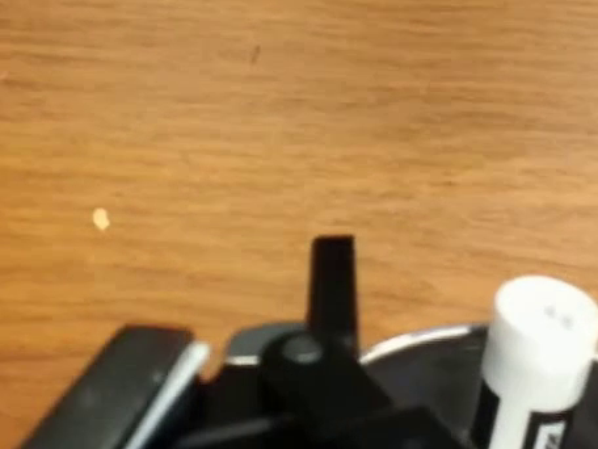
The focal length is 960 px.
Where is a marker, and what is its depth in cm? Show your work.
Pixel: (551, 322)
Edges: (481, 370), (577, 401)
Apparent size = √((577 − 481)² + (401 − 370)²) = 101 px
Real size ≈ 1.7 cm
Distance = focal length × real size ÷ apparent size = 960 × 1.7 ÷ 101 = 16.2 cm
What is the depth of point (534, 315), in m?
0.158
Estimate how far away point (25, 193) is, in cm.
25.6
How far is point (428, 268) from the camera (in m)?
0.252
